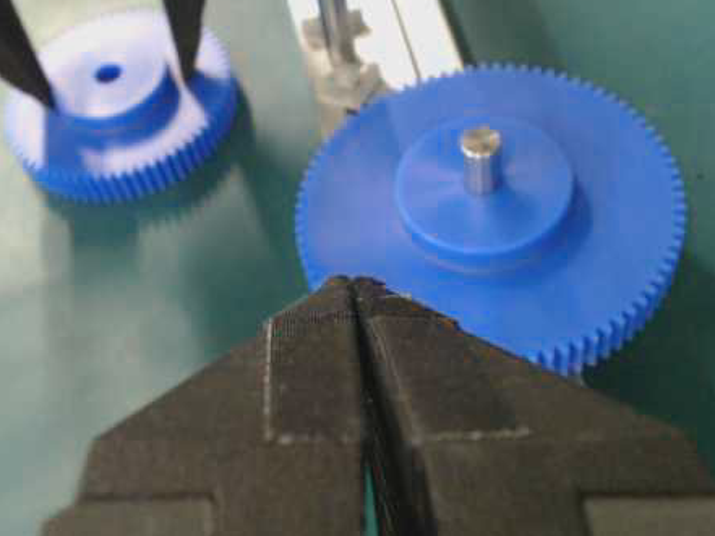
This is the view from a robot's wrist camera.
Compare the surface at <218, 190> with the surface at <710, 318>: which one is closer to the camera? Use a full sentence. Looking at the surface at <218, 190> and the surface at <710, 318>, the camera sits closer to the surface at <710, 318>.
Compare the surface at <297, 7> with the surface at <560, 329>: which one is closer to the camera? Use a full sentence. Looking at the surface at <297, 7> and the surface at <560, 329>, the camera sits closer to the surface at <560, 329>.
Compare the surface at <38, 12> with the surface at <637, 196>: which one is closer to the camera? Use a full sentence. Looking at the surface at <38, 12> and the surface at <637, 196>, the camera sits closer to the surface at <637, 196>.
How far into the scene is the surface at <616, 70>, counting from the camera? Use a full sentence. The surface at <616, 70> appears at a camera distance of 460 mm.
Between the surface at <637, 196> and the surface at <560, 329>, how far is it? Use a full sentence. The distance from the surface at <560, 329> to the surface at <637, 196> is 56 mm.
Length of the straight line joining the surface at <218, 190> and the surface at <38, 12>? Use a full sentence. From the surface at <218, 190> to the surface at <38, 12> it is 173 mm.
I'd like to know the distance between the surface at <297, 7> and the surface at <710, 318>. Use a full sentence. Measured point to point, the surface at <297, 7> and the surface at <710, 318> are 232 mm apart.
